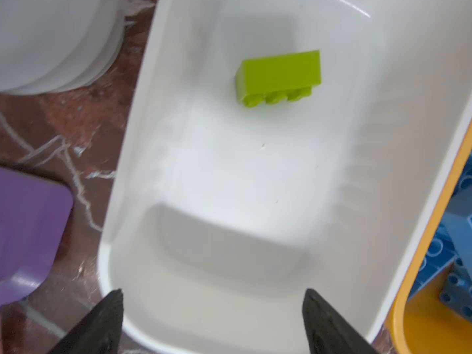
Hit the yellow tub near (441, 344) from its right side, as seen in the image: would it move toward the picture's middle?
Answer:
yes
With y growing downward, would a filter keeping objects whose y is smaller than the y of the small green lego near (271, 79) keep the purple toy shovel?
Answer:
no
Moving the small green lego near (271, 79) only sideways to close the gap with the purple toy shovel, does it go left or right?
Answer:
left
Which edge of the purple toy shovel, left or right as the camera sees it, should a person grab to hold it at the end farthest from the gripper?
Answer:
left
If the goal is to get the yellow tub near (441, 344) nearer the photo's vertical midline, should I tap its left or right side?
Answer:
right
